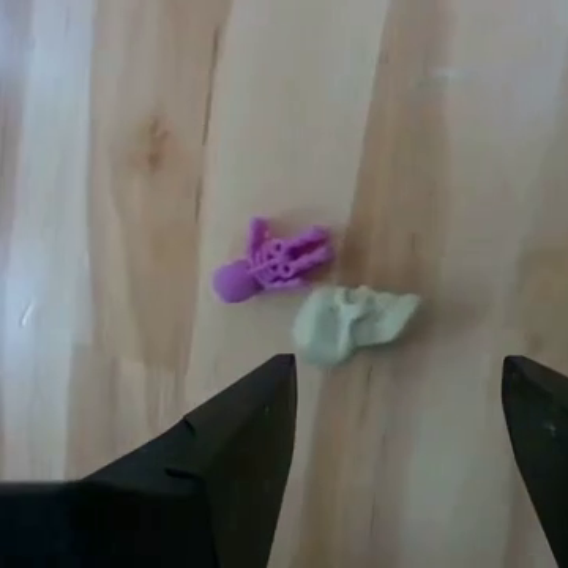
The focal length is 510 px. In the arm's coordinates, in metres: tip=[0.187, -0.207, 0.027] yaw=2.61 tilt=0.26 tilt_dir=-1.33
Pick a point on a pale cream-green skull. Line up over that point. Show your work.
Pale cream-green skull: pixel (352, 317)
Spot straight below the gripper: (413, 335)
Offset right in the picture ≈ -0.016 m
Offset up in the picture ≈ 0.007 m
Picture right, in the arm's axes = (cos(yaw), sin(yaw)) = (cos(2.61), sin(2.61)) = (-0.862, 0.507)
Picture up, in the arm's axes = (-sin(yaw), cos(yaw)) = (-0.507, -0.862)
Move = offset right × picture right + offset up × picture up = -0.016 × (-0.862, 0.507) + 0.007 × (-0.507, -0.862) = (0.010, -0.014) m
Goal = tip + move = (0.187, -0.207) + (0.010, -0.014) = (0.197, -0.221) m
Length of the move = √(0.010² + (-0.014)²) = 0.017 m
Lined up already (within 0.02 m)? 0.017 < 0.02, so yes
